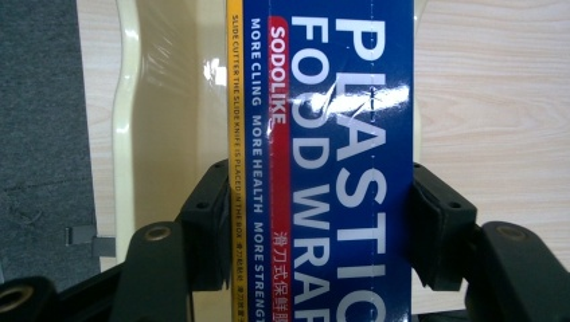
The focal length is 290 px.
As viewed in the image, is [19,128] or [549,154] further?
[19,128]

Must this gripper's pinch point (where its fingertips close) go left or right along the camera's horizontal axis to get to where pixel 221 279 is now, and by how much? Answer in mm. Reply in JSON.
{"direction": "left", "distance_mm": 26}

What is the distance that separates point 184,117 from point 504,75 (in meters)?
0.36

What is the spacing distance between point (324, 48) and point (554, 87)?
0.41 metres

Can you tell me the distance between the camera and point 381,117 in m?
0.09

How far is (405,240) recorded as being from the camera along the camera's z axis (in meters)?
0.09

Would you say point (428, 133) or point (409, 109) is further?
point (428, 133)

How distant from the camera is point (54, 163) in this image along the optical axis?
868 millimetres

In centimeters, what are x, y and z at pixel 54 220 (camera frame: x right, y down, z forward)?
(-71.0, 18.3, 89.0)

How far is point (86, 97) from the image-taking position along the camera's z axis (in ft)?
0.93

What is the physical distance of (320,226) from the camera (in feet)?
0.28

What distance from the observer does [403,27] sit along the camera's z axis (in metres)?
0.08

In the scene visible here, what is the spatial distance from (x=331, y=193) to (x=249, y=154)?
1.02 inches

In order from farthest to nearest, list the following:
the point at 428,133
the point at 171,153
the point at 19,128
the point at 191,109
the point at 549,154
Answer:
the point at 19,128, the point at 549,154, the point at 428,133, the point at 191,109, the point at 171,153

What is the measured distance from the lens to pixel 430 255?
0.08 meters

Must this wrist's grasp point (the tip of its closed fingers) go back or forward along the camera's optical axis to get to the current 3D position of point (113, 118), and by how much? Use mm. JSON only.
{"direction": "forward", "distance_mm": 33}

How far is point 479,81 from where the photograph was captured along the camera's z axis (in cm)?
33.4

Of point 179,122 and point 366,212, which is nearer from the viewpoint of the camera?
point 366,212

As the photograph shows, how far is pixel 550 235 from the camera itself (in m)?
0.38

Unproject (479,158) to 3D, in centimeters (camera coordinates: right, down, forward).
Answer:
(23.2, -0.3, 34.7)

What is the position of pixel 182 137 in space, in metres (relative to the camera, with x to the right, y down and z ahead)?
(-0.088, -0.020, 0.248)

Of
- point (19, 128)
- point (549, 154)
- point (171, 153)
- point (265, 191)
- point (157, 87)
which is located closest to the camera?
point (265, 191)

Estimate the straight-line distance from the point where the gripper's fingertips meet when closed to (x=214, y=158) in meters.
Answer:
0.21

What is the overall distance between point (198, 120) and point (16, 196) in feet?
3.04

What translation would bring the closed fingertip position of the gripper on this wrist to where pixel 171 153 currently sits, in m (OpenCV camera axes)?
(-0.094, -0.013, 0.103)
